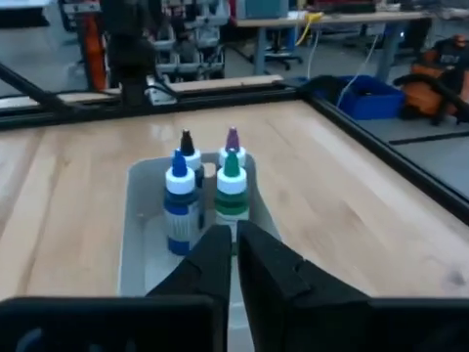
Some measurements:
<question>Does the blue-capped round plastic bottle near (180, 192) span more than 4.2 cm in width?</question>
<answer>no</answer>
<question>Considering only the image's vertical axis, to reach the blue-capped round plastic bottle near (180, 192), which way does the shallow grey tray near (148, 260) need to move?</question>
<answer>up</answer>
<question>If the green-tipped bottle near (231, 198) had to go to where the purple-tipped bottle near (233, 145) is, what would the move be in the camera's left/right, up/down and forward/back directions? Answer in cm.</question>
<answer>0.4 cm right, then 5.2 cm up, then 1.9 cm forward</answer>
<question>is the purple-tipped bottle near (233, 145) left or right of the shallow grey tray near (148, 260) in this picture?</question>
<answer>right</answer>
